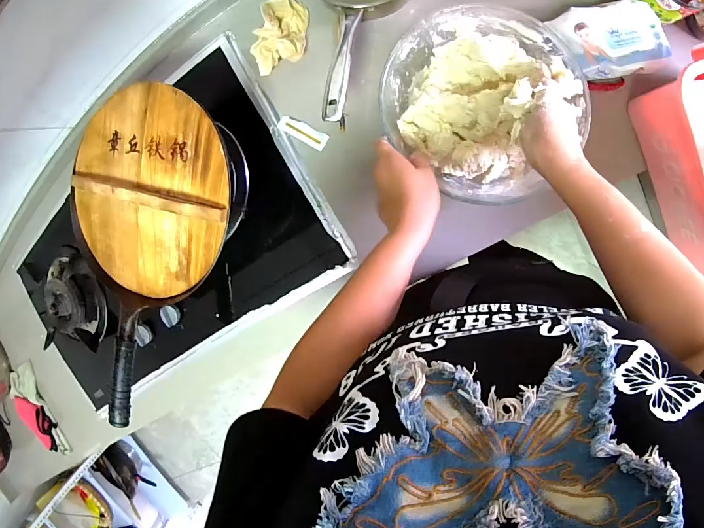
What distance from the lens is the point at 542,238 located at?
136.1 cm

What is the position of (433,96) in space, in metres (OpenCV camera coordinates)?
(0.098, -0.218, 0.478)

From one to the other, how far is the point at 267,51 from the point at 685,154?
61.0cm

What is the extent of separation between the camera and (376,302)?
38.2cm

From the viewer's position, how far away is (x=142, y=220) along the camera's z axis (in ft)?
1.719

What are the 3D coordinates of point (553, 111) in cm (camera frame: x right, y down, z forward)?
(19.8, -16.2, 35.3)

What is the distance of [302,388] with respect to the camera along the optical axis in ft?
1.148

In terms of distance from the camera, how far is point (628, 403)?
15.4 centimetres

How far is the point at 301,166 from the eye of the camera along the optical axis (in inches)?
24.47

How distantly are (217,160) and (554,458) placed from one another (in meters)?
0.466

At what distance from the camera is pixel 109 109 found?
48.5 centimetres

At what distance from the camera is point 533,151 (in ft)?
1.173

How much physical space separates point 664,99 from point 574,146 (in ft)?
0.649

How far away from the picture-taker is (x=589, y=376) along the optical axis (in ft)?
0.596

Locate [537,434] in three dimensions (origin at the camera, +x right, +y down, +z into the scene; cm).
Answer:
(9.1, 8.4, 17.1)
